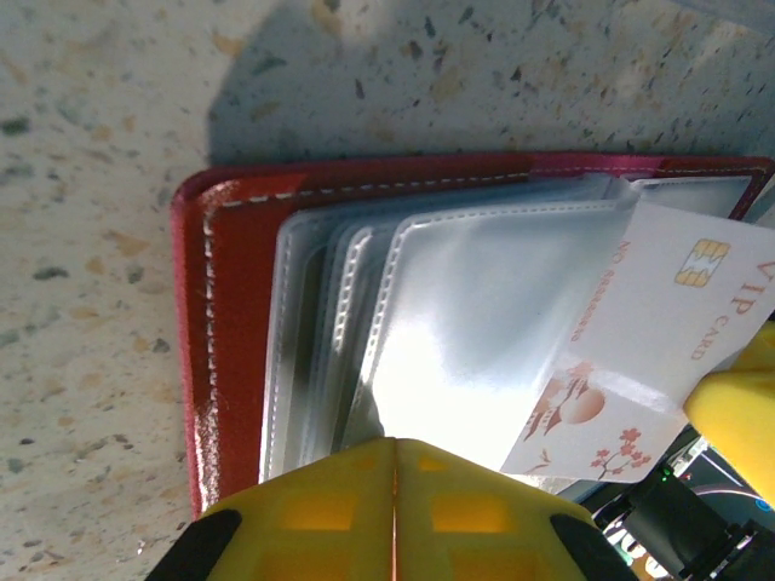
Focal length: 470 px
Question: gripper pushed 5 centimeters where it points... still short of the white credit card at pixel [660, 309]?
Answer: No.

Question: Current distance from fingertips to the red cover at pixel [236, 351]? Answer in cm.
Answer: 4.4 centimeters.

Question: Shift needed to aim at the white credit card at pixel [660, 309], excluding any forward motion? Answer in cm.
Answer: Right 6.1 centimeters and up 2.0 centimeters.

